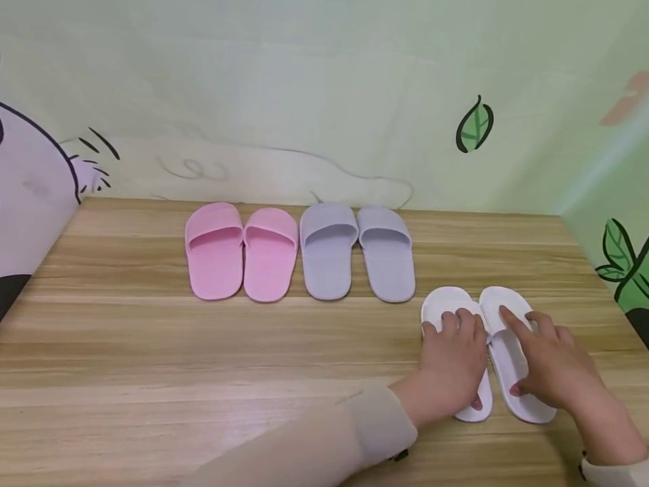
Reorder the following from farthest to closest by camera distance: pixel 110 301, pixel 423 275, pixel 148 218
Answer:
pixel 148 218, pixel 423 275, pixel 110 301

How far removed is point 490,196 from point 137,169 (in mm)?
679

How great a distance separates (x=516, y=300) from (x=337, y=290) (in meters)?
0.301

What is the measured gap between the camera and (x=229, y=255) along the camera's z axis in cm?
62.3

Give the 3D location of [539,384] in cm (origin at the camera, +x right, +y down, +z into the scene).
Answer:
(26.0, 19.1, 40.5)

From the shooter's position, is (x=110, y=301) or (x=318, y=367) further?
(x=110, y=301)

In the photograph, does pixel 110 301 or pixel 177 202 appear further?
pixel 177 202

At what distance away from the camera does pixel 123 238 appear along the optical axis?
651mm

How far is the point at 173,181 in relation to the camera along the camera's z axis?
67.5 centimetres

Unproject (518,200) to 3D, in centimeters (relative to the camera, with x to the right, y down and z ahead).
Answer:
(40.8, -10.1, 70.4)

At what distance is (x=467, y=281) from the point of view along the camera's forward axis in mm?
622

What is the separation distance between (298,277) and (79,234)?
39.5 cm

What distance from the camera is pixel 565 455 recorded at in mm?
428

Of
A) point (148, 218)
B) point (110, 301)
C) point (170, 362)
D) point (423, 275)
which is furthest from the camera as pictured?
point (148, 218)

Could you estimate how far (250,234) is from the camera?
646 millimetres

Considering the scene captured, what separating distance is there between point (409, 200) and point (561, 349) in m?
0.415

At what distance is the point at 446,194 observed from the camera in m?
0.704

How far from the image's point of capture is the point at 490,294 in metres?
0.585

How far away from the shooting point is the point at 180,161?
62.8 centimetres

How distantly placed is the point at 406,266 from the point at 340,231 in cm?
14.0

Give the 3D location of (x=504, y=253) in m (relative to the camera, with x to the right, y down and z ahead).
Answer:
(0.359, 0.023, 0.671)

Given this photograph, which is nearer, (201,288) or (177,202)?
(201,288)

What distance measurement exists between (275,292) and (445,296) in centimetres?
28.6
